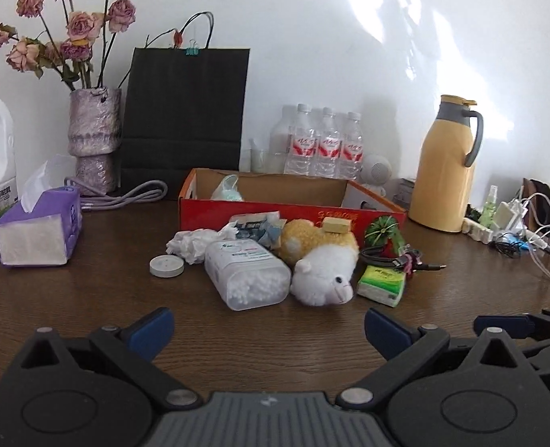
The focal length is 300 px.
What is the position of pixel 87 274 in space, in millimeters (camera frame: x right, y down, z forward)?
(-214, 56, 292)

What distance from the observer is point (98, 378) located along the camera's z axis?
56 mm

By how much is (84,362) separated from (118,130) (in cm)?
61.9

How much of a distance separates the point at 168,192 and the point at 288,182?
0.811 feet

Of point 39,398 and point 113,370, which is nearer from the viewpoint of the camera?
point 39,398

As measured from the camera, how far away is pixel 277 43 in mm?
627

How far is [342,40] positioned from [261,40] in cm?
20.2

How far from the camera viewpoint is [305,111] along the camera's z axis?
66.2 cm

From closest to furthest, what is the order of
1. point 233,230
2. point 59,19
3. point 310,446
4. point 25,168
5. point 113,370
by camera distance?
point 310,446 → point 113,370 → point 233,230 → point 59,19 → point 25,168

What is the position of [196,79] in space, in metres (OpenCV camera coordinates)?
(-0.156, -0.289, 0.538)

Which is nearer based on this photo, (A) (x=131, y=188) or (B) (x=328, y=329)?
(B) (x=328, y=329)

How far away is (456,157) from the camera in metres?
0.552

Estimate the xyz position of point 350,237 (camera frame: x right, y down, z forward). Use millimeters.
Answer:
(87, 15, 341)

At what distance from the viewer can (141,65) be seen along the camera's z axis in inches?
20.00

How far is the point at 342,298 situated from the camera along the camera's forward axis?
27.9 cm

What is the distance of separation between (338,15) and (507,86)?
665 mm

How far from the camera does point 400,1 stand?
0.614m

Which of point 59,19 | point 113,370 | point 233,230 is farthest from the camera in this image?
point 59,19

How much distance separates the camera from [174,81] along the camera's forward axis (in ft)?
1.750

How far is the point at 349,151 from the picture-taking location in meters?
0.686

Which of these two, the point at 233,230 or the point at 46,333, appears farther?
the point at 233,230

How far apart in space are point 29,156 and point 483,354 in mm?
925

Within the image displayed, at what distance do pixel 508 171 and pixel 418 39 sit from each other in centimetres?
58.5
